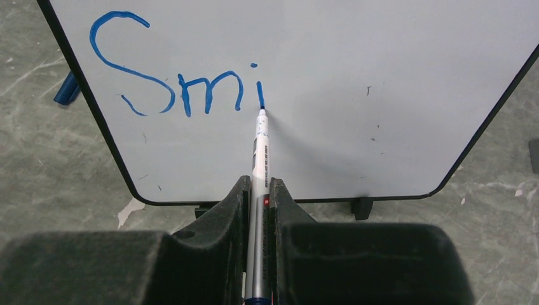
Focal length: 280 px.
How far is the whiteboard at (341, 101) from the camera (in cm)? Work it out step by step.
True span: about 29.6 cm
Edge pixels: (88, 101), (503, 101)
Span in the image = 503 - 88 = 415 px
Depth = focal length * true span / span in the image = 280 * 29.6 / 415 = 20.0 cm
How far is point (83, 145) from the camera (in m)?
0.288
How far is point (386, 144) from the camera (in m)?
0.227
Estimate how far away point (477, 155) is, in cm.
33.3
